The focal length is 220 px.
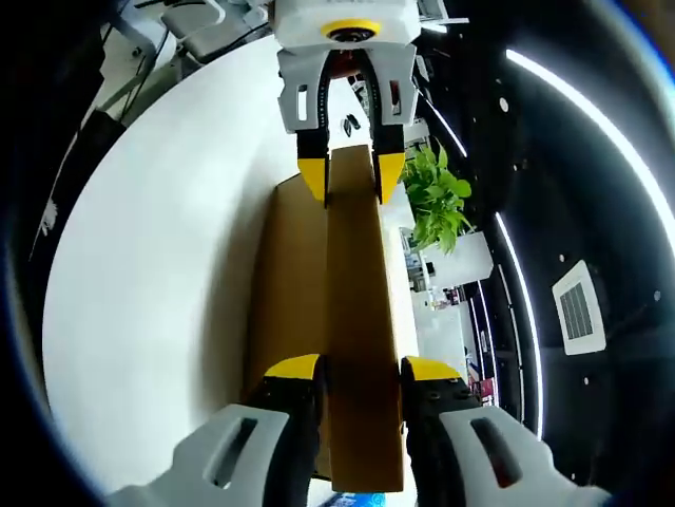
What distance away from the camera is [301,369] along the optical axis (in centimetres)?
9.2

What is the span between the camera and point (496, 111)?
2391 millimetres

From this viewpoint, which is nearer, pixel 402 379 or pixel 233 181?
pixel 402 379

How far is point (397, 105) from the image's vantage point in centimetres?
13.6

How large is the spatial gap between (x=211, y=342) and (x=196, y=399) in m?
0.048

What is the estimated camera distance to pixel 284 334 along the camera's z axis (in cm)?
14.4

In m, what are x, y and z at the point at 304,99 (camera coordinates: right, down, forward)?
(-0.037, -0.119, 0.134)

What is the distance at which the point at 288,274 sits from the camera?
0.565 feet

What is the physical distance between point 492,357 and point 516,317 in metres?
1.354

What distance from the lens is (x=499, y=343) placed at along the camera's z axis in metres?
4.315

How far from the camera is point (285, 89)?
0.121 m

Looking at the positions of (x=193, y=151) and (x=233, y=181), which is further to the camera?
(x=233, y=181)

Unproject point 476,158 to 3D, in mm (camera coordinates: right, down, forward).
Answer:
(2551, -2044, 3797)

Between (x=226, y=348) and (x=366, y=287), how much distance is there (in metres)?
0.123

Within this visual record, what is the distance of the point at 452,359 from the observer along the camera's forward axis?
3.308 ft

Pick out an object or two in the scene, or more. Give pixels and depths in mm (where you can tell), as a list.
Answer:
- white table [158,275]
- green potted plant [438,195]: 620 mm

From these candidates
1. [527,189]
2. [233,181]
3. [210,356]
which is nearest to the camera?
[210,356]

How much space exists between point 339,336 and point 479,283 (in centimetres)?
582.2
